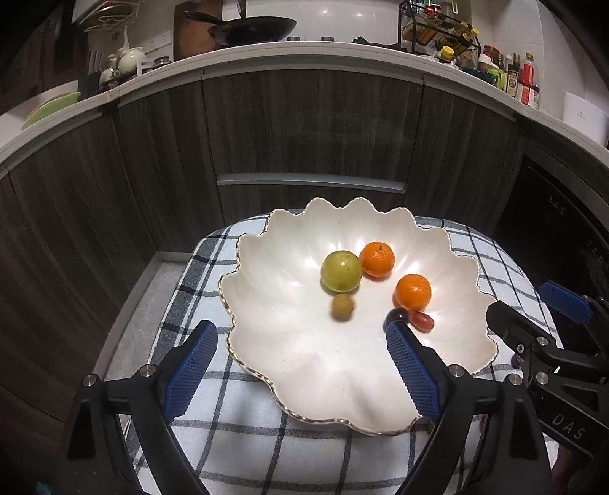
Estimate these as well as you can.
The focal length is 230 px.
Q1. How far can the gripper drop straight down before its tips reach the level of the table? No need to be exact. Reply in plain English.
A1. The tool tip's height over the table is 4 inches.

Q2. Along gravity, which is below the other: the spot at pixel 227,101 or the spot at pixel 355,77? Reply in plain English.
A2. Of the spot at pixel 227,101 and the spot at pixel 355,77, the spot at pixel 227,101 is lower.

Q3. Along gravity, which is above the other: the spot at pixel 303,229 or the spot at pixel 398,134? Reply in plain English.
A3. The one that's higher is the spot at pixel 398,134.

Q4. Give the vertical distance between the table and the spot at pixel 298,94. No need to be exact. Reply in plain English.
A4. Measured up from the table, the spot at pixel 298,94 is at 7 inches.

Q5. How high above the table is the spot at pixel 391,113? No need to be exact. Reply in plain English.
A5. The spot at pixel 391,113 is 6 inches above the table.

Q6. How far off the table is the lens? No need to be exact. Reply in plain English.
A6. The lens's height over the table is 9 inches.

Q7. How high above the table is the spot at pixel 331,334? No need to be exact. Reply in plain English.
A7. The spot at pixel 331,334 is 0 inches above the table.

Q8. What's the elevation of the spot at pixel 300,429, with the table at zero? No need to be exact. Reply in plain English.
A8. The spot at pixel 300,429 is 0 inches above the table.

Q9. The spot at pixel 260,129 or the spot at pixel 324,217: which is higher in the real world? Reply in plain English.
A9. The one that's higher is the spot at pixel 260,129.

